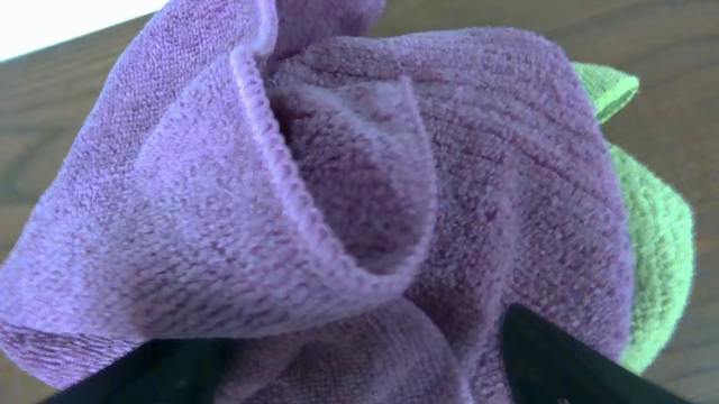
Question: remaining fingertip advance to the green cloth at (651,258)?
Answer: 1.1 inches

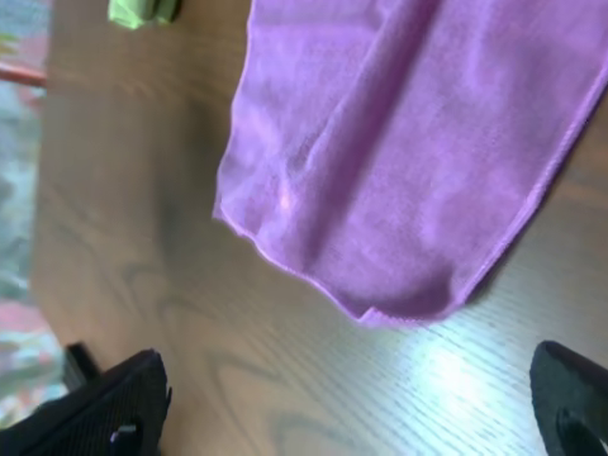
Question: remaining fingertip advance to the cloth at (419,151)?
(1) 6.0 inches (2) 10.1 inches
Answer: 1

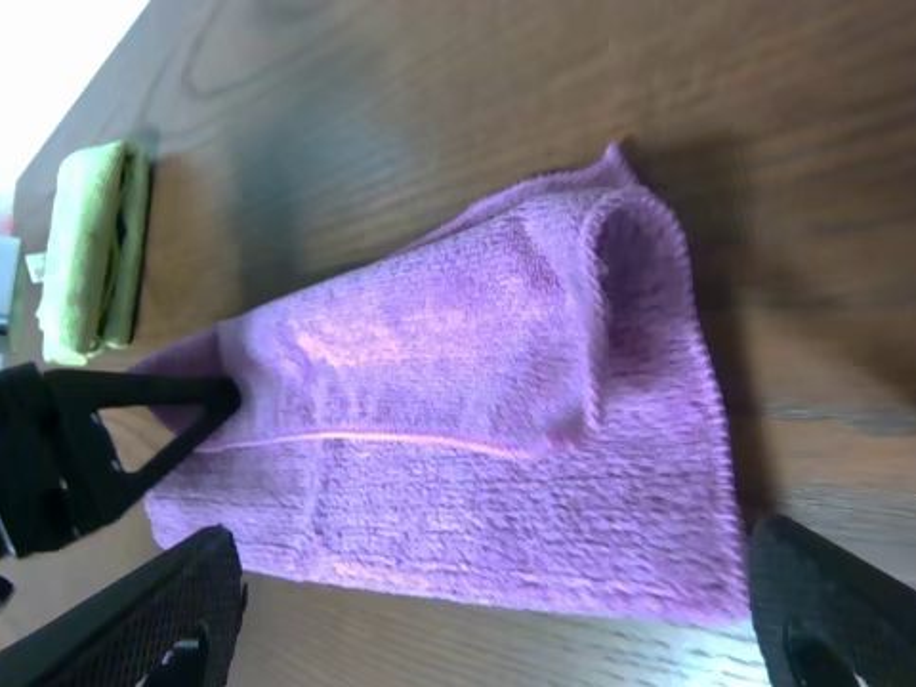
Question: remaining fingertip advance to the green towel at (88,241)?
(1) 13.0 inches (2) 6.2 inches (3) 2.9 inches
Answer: 1

